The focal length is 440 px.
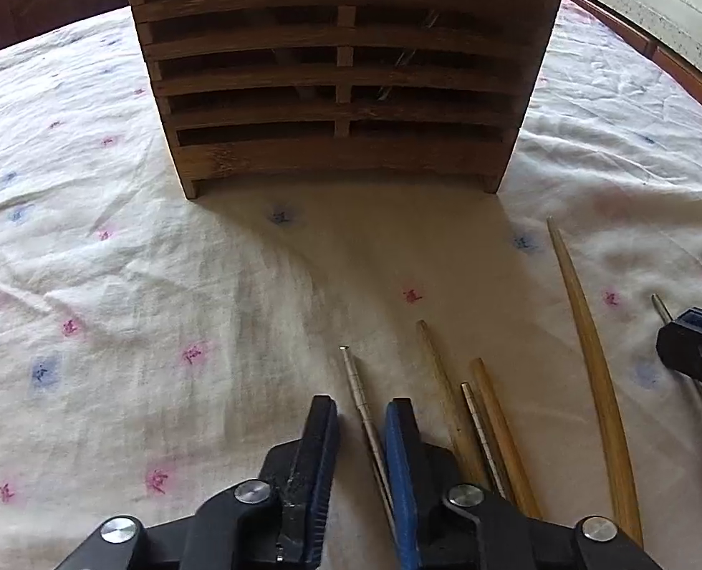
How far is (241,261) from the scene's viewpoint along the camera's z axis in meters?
0.158

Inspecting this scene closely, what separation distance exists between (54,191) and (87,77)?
13.5 cm

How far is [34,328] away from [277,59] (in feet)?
0.433

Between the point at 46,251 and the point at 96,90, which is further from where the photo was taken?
the point at 96,90

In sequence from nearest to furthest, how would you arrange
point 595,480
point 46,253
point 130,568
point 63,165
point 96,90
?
1. point 130,568
2. point 595,480
3. point 46,253
4. point 63,165
5. point 96,90

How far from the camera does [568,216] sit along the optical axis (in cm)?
18.1

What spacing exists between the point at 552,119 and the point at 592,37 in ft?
0.774

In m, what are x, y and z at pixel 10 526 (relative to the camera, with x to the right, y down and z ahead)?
(-0.107, 0.074, 0.092)

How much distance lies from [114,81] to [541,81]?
290 mm

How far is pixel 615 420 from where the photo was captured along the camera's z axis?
0.123 metres

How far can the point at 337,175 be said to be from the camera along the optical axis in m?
0.187

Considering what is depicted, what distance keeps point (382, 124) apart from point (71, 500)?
17.0cm

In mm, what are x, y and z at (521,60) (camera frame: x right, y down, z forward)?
(61, -82, 138)

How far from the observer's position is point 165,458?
0.371ft

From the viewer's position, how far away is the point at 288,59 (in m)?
0.136

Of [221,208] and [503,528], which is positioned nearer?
[503,528]

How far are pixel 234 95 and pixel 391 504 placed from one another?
14.4 cm

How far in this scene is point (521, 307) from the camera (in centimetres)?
15.1

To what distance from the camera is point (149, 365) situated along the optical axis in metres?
0.130

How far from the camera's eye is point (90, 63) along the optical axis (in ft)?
0.884

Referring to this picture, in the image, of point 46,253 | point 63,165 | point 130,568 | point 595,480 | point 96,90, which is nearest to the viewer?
point 130,568

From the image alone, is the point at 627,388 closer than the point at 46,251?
Yes

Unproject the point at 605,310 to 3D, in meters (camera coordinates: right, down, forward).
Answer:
(0.099, 0.009, 0.152)
